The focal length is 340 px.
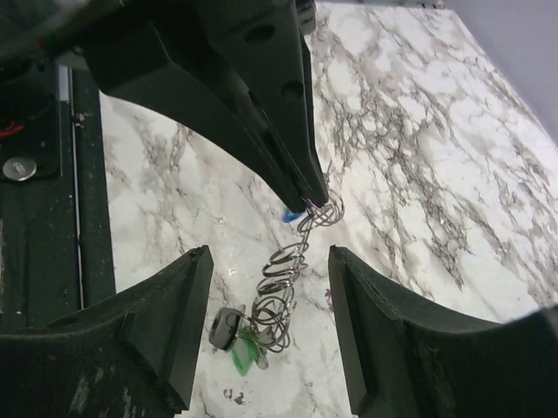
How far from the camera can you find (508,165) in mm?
535

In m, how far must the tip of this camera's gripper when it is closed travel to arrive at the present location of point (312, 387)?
0.231

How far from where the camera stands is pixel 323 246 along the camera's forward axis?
394 millimetres

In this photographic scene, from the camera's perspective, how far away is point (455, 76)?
2.017 feet

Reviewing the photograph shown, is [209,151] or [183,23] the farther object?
[209,151]

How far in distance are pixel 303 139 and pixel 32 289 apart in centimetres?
31.0

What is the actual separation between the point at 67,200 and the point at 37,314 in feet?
0.383

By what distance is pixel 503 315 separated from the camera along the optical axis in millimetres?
406

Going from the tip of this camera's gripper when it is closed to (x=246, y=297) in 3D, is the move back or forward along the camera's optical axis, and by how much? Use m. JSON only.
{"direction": "forward", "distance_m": 0.199}

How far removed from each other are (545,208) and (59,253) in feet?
2.097

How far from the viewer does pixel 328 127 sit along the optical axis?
1.584 ft

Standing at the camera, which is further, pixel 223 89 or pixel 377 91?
pixel 377 91

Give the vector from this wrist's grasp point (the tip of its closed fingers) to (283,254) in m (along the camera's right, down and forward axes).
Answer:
(0.008, 0.028, 0.228)

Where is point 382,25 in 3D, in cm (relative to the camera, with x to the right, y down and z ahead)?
(18.9, -35.0, 63.7)

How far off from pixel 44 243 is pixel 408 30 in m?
0.689

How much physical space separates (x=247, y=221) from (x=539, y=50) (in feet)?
2.043

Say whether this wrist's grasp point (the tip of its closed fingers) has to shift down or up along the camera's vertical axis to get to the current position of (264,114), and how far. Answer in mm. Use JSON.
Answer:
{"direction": "up", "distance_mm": 54}

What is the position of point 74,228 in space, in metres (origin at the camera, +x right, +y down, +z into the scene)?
(-0.210, 0.017, 0.344)

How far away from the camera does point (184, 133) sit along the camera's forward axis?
42.4 centimetres

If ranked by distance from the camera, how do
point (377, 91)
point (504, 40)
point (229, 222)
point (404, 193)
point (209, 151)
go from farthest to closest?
point (504, 40), point (377, 91), point (404, 193), point (209, 151), point (229, 222)

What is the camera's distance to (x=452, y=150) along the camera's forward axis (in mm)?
520

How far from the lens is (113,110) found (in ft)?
1.368

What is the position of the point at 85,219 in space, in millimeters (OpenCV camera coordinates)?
(-204, 8, 353)

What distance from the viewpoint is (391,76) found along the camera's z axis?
571 millimetres

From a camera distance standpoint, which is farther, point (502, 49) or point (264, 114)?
point (502, 49)

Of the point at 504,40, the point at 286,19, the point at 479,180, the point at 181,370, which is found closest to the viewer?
the point at 286,19
